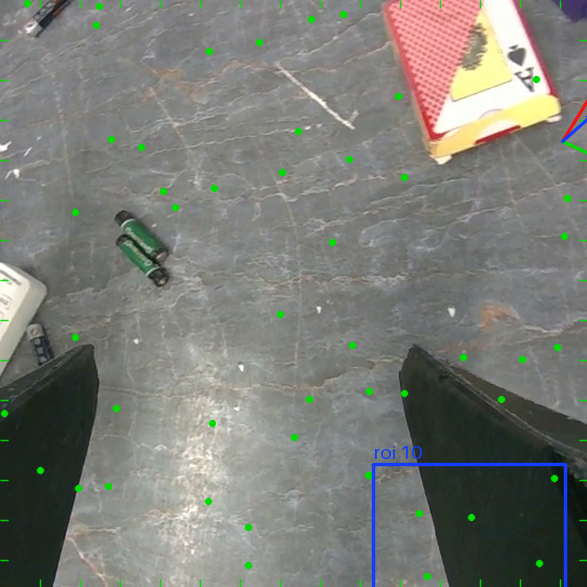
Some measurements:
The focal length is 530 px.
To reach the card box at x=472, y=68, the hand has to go right.
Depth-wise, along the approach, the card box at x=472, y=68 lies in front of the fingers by 19.0 cm.
